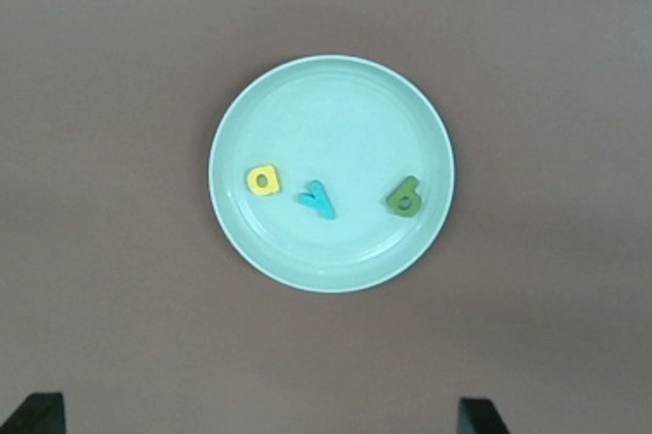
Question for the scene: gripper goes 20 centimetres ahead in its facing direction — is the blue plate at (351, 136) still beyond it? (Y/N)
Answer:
Y
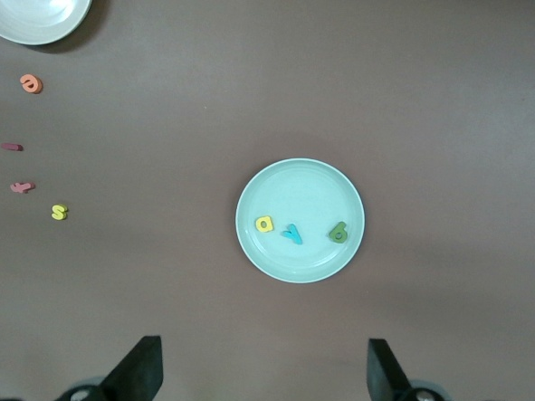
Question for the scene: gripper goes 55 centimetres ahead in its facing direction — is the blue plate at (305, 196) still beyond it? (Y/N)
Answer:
N
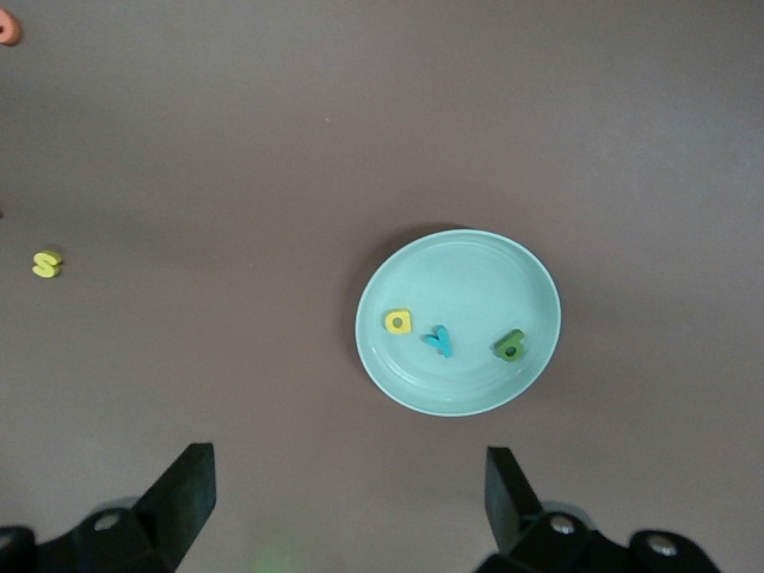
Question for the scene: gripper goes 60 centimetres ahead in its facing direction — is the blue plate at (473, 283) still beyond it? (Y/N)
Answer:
N
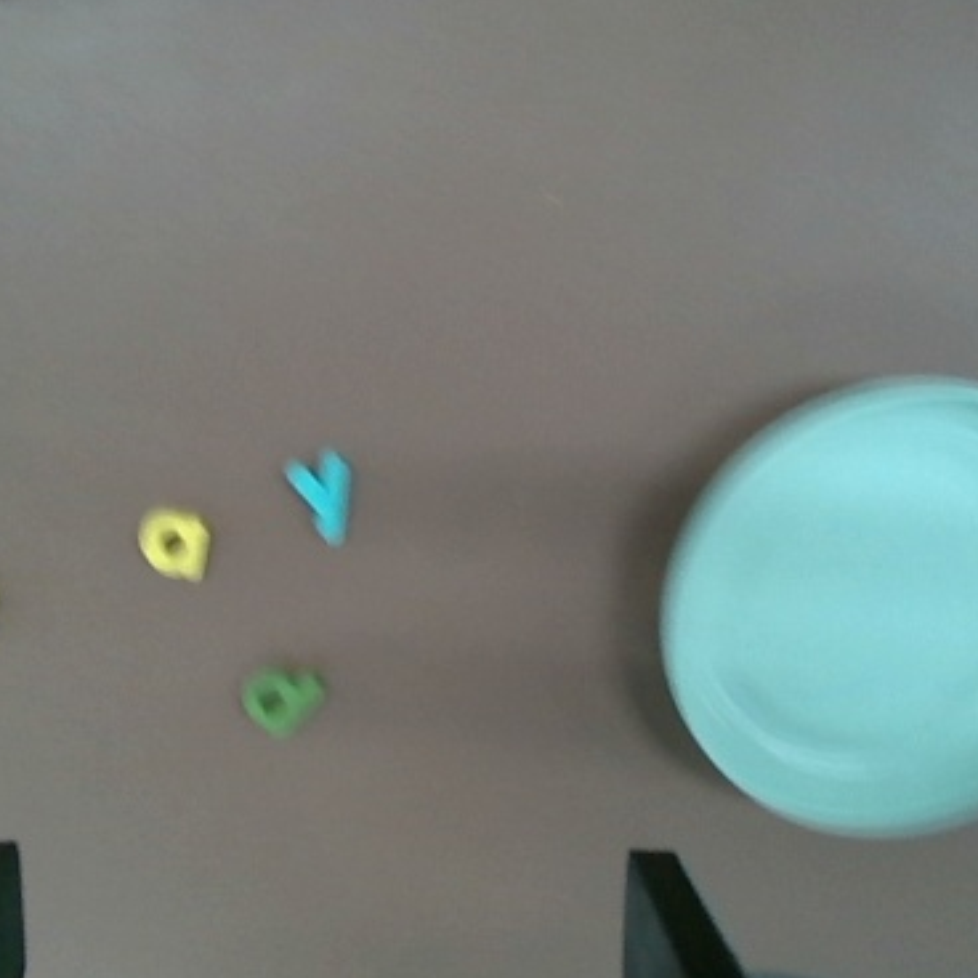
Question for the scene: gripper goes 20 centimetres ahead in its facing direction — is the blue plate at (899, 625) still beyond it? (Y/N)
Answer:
Y
